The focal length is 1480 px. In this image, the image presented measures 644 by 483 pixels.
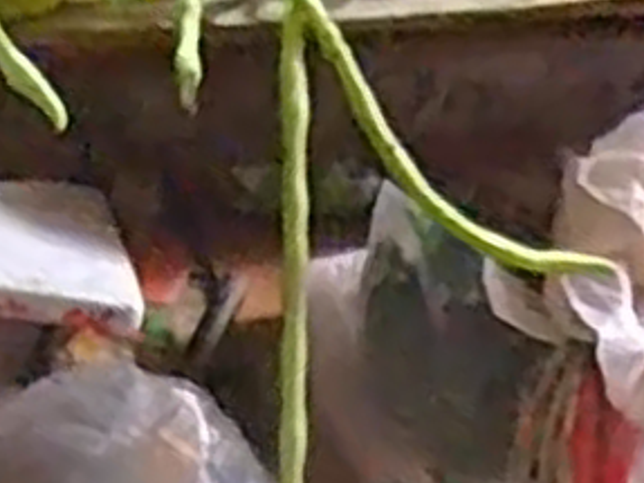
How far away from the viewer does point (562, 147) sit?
63.3 cm

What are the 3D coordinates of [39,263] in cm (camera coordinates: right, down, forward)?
(-23.9, 1.9, 123.9)

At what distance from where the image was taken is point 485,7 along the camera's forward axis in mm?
595

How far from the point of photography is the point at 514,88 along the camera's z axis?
61.7 centimetres

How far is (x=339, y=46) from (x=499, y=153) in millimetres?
108

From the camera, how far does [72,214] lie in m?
1.269

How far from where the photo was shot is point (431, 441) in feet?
3.425

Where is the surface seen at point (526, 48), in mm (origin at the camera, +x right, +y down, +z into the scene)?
(81, -77, 610)

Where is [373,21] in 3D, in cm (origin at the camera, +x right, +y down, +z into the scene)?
(1.9, -8.4, 58.0)

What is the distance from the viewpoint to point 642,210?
0.591 metres

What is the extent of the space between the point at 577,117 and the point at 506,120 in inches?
1.18

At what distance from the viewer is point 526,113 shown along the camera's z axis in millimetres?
624

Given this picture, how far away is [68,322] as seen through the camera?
120.1 centimetres

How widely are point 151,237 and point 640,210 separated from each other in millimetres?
772

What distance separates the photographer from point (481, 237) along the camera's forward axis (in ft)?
1.802
